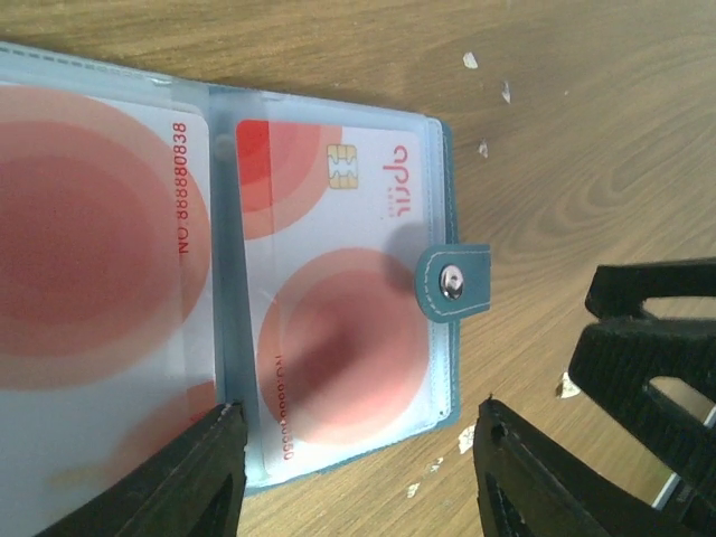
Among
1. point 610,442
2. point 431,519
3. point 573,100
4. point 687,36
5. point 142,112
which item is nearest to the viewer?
point 142,112

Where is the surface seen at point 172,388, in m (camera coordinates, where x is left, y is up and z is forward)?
(0.039, -0.024, 0.092)

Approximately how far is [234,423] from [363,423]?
4.1 centimetres

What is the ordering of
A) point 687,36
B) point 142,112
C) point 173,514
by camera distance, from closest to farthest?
point 173,514 → point 142,112 → point 687,36

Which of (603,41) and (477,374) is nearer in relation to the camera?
(477,374)

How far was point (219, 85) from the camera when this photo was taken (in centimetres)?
9.9

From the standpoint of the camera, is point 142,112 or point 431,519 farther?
point 431,519

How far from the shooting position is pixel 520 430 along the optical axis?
7.6cm

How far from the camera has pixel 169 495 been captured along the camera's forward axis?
0.06 metres

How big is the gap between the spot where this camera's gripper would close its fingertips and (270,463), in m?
0.03

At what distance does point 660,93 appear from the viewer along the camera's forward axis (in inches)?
9.71

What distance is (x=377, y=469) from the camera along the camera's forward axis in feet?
0.46

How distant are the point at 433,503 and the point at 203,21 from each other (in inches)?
6.52

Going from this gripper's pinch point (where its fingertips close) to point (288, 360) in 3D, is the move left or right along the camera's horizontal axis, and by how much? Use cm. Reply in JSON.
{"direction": "left", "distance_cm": 1.7}

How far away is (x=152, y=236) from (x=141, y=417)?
0.04m

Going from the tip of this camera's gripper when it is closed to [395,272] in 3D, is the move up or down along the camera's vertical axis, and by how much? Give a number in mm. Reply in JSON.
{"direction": "up", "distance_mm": 34}

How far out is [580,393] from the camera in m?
0.21

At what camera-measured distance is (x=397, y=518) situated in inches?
5.80

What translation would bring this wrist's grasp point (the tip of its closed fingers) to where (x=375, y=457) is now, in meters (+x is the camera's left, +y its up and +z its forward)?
(-0.005, -0.025, 0.045)

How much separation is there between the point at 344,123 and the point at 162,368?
73 millimetres

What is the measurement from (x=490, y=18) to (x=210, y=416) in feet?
0.54

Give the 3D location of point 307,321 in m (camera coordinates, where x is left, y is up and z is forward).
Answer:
(0.012, -0.012, 0.109)

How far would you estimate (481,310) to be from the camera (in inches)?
5.14

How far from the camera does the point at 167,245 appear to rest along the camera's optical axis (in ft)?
0.29

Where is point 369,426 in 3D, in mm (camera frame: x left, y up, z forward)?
(-4, -43, 122)

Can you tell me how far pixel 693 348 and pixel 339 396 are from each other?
7.9 cm

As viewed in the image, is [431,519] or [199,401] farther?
[431,519]
